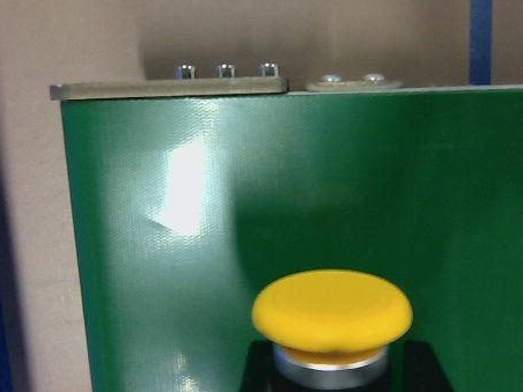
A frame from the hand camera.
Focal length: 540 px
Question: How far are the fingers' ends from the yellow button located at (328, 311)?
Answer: 0.040 m

